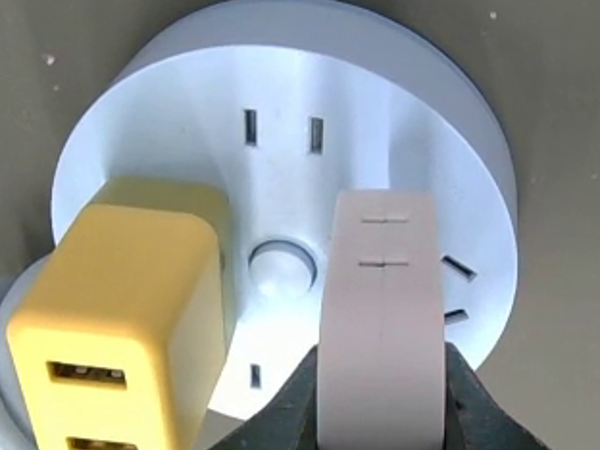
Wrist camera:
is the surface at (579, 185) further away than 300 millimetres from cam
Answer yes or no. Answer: no
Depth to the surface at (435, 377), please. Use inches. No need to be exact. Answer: 4 inches
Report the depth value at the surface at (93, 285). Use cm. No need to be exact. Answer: 13 centimetres
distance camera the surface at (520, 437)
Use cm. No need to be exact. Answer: 9 centimetres
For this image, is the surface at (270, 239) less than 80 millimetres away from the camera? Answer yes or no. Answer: no
